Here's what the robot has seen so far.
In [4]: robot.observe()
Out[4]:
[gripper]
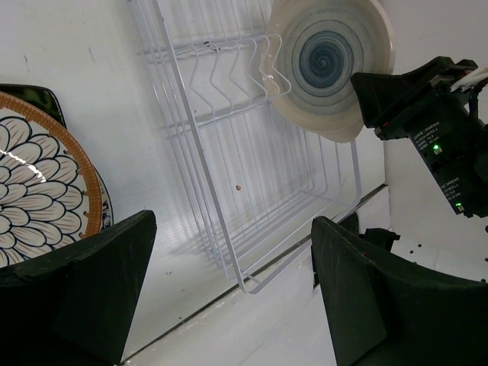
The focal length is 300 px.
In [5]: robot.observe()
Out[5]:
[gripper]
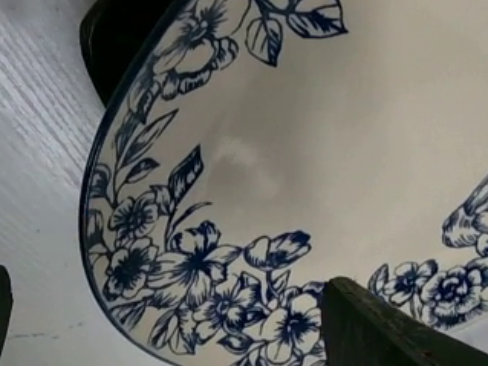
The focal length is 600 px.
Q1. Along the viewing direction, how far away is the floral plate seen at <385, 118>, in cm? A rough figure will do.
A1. 19

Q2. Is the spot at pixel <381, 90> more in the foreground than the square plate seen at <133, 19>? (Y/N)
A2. N

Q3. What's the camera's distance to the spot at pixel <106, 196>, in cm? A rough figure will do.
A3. 15

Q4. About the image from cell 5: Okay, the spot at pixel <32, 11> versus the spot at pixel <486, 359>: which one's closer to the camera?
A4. spot at pixel <486, 359>

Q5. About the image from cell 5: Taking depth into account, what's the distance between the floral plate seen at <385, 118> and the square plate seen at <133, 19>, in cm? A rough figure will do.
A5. 8

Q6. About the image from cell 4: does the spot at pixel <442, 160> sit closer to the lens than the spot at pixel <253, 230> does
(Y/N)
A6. Y

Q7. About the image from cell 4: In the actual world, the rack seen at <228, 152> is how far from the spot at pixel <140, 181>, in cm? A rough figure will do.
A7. 15

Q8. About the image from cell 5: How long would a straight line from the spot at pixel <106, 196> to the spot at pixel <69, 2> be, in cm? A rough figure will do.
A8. 5

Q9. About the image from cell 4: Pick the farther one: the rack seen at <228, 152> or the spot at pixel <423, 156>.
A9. rack seen at <228, 152>

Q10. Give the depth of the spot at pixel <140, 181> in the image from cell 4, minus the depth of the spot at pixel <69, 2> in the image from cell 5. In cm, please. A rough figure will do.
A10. 23

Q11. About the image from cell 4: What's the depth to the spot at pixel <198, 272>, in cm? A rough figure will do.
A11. 46

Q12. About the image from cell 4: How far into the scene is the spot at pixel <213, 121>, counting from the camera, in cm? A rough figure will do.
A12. 45

